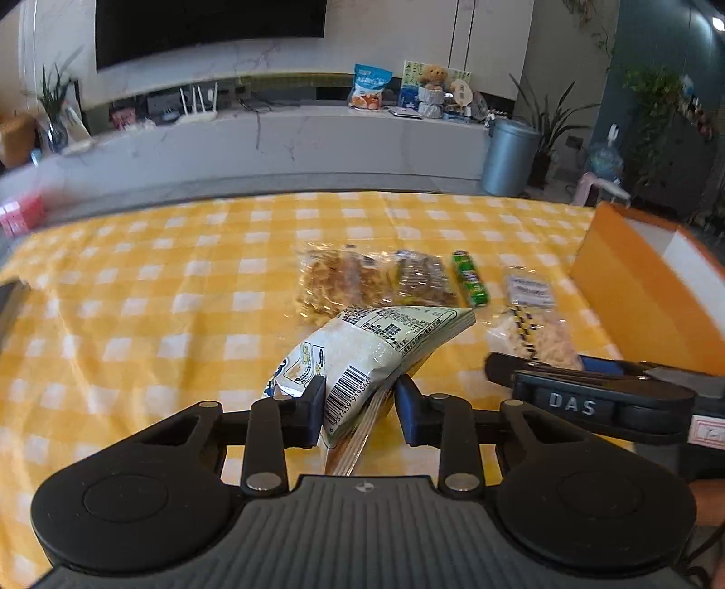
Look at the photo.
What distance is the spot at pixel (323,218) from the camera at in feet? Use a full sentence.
The z-distance from the camera to the spot at pixel (323,218) is 1.4 ft.
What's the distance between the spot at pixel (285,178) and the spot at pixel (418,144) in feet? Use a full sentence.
The distance of the spot at pixel (285,178) from the spot at pixel (418,144) is about 2.2 ft.
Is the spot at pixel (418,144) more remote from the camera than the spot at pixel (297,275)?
Yes
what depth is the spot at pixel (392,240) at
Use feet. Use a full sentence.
The distance between the lens and the spot at pixel (392,240) is 1.3 ft.
